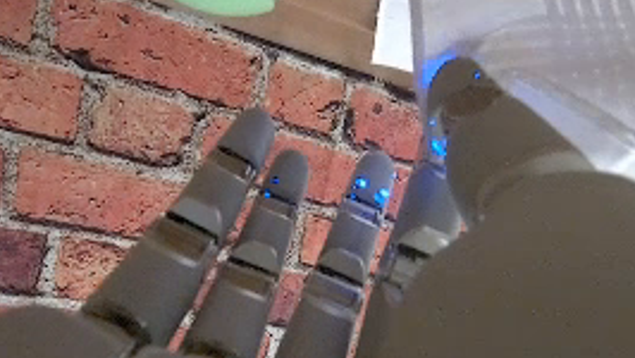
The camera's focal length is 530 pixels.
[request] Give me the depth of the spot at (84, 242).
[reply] 52.4 cm
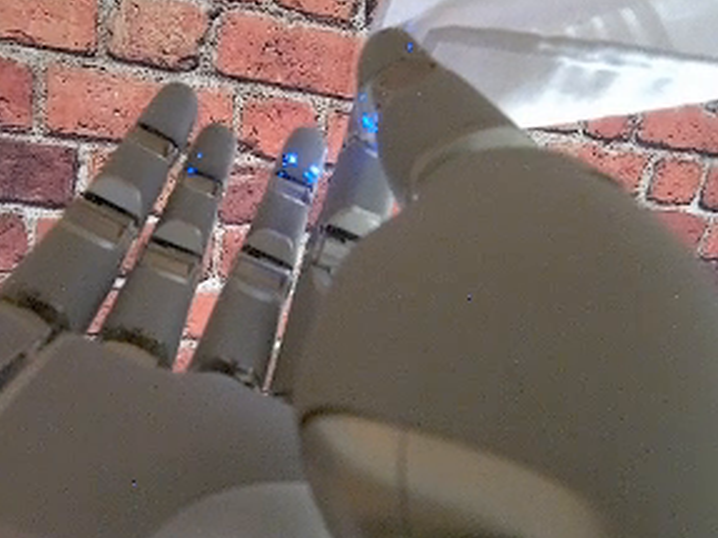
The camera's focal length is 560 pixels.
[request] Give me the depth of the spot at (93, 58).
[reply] 47.3 cm
